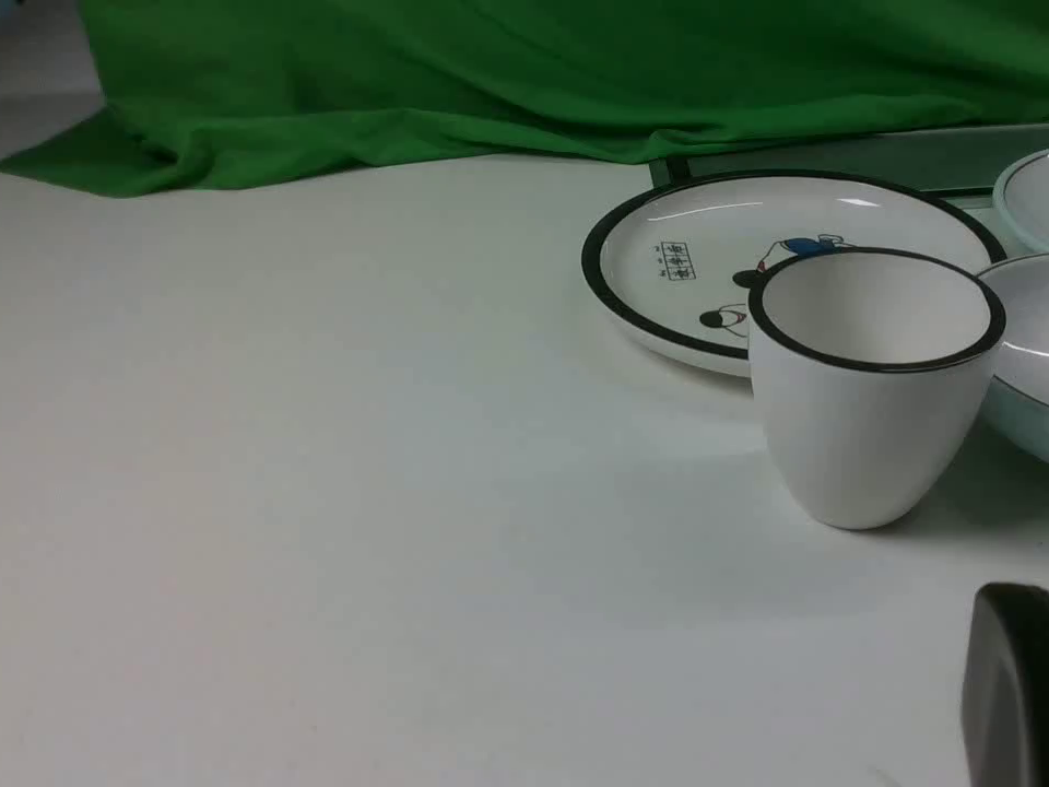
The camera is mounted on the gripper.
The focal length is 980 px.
the cup at column 877, row 329 measured width (inches): 2.6
front-most of the plate at column 688, row 242, the cup at column 877, row 329: cup
